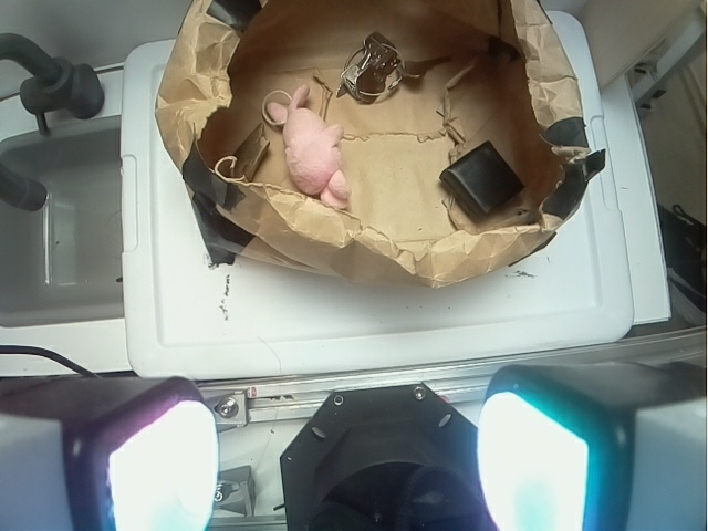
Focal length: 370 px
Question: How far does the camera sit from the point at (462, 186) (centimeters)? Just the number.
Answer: 27.0

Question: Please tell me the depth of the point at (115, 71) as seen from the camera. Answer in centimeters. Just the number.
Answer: 32.3

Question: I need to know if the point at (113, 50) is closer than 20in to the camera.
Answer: Yes.

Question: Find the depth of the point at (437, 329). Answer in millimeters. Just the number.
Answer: 287

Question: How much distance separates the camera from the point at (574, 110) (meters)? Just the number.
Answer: 0.193

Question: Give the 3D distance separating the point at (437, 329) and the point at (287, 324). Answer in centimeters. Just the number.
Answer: 11.9

